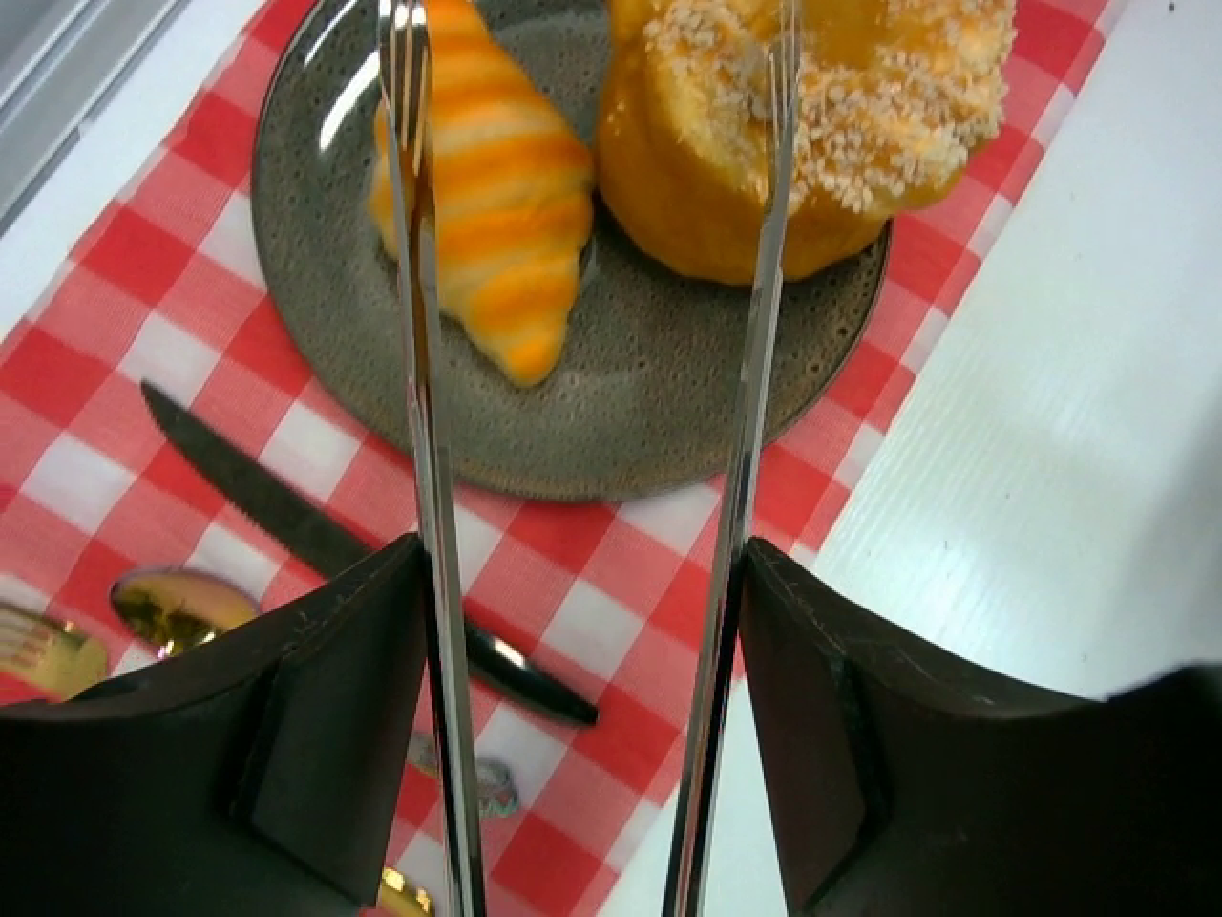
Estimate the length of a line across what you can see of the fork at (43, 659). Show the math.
Physical span ≈ 2.5 cm
Edges: (31, 684), (62, 621)
Span in pixels = sqrt((62 - 31)^2 + (684 - 621)^2) = 70 px
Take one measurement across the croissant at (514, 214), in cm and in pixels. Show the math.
Physical span ≈ 11.8 cm
Edges: (507, 54), (522, 386)
Span in pixels = sqrt((522 - 507)^2 + (386 - 54)^2) = 332 px
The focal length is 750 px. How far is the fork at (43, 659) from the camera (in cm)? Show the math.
Distance = focal length * physical span / span in pixels = 750 * 2.5 / 70 = 26.8 cm
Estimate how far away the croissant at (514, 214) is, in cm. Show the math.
Distance = focal length * physical span / span in pixels = 750 * 11.8 / 332 = 26.7 cm
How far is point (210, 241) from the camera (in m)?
0.292
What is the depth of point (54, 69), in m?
0.302
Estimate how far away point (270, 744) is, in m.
0.080
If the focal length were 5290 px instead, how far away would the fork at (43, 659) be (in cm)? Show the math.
Distance = focal length * physical span / span in pixels = 5290 * 2.5 / 70 = 188.9 cm
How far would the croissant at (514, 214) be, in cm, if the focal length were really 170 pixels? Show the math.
Distance = focal length * physical span / span in pixels = 170 * 11.8 / 332 = 6.0 cm
